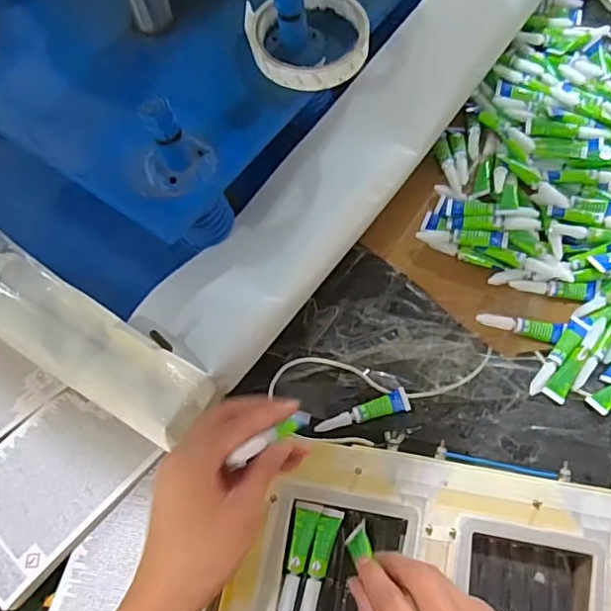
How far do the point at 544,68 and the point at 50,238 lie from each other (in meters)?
0.51

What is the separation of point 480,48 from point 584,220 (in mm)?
182

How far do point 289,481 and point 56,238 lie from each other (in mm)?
269

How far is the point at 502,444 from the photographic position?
0.45 meters

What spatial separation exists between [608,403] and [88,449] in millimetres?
431

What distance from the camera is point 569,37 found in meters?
0.60

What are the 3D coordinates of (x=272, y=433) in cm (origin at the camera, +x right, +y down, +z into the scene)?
(-2.1, 8.3, 35.6)

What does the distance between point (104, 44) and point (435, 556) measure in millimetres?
460

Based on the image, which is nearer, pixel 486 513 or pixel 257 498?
pixel 257 498

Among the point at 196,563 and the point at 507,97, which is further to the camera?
the point at 507,97

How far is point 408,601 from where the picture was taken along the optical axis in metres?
0.31

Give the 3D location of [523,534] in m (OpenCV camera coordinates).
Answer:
(0.162, 0.170, 0.388)

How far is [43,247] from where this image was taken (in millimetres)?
459

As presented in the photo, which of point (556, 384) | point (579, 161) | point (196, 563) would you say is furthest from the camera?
point (579, 161)

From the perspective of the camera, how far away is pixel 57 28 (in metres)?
0.47

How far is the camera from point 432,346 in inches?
19.08

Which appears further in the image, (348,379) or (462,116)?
(462,116)

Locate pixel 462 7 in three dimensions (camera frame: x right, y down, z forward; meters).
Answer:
(0.136, -0.255, 0.490)

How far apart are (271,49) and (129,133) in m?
0.13

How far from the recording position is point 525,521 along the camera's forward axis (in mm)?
389

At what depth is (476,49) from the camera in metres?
0.51

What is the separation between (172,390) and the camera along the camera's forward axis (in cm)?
41.0

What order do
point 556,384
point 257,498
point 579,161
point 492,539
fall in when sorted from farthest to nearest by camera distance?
point 579,161
point 556,384
point 492,539
point 257,498
